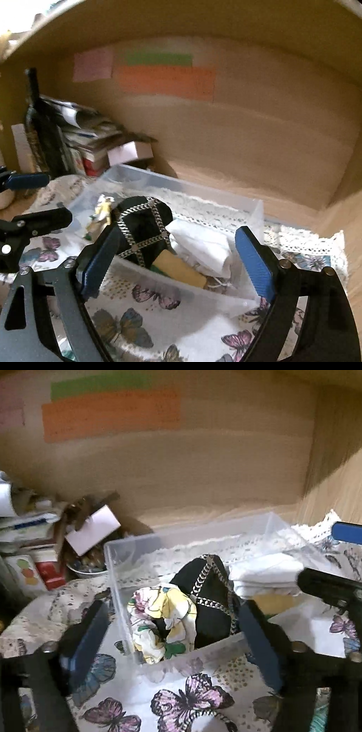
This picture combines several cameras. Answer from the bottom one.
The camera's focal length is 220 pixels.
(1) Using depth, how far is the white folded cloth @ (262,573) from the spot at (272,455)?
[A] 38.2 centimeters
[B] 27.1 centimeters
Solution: B
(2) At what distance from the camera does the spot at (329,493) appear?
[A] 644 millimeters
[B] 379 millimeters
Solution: B
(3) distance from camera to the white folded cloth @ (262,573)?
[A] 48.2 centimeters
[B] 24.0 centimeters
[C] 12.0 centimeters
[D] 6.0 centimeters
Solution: B
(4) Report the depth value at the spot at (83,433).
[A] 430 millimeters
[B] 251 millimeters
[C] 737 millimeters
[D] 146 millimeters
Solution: B
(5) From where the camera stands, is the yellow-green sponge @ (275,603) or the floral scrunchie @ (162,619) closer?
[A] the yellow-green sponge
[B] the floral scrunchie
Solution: B
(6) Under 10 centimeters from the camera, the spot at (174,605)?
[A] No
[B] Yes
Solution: A
